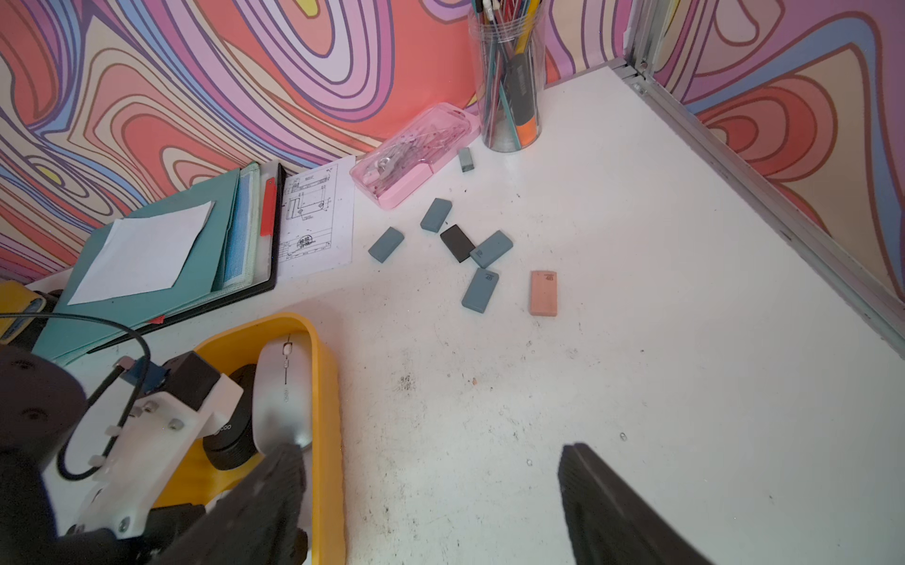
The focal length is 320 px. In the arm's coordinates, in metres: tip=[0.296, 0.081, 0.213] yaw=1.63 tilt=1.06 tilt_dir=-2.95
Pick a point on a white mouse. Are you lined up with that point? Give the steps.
White mouse: pixel (281, 397)
Spot straight below the gripper: (497, 489)
Error right in the picture ≈ -0.182 m
Error up in the picture ≈ 0.065 m
Picture right, in the arm's axes = (cos(yaw), sin(yaw)) = (cos(1.63), sin(1.63)) = (-0.059, 0.998)
Picture up, in the arm's axes = (-sin(yaw), cos(yaw)) = (-0.998, -0.059)
Move = error right * picture right + error up * picture up = -0.182 * (-0.059, 0.998) + 0.065 * (-0.998, -0.059) = (-0.054, -0.185) m
Goal = tip + move = (0.296, 0.081) + (-0.054, -0.185) = (0.242, -0.104) m
Length of the move = sqrt((-0.054)^2 + (-0.185)^2) = 0.193 m
Lined up (within 0.02 m)? 0.193 >= 0.02, so no
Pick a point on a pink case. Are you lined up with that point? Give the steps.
Pink case: pixel (407, 159)
Spot straight below the gripper: (497, 489)
Error right in the picture ≈ -0.096 m
Error up in the picture ≈ 0.398 m
Picture right, in the arm's axes = (cos(yaw), sin(yaw)) = (cos(1.63), sin(1.63)) = (-0.059, 0.998)
Picture up, in the arm's axes = (-sin(yaw), cos(yaw)) = (-0.998, -0.059)
Move = error right * picture right + error up * picture up = -0.096 * (-0.059, 0.998) + 0.398 * (-0.998, -0.059) = (-0.392, -0.119) m
Goal = tip + move = (0.296, 0.081) + (-0.392, -0.119) = (-0.096, -0.038) m
Length of the move = sqrt((-0.392)^2 + (-0.119)^2) = 0.410 m
Lined up (within 0.02 m)? 0.410 >= 0.02, so no
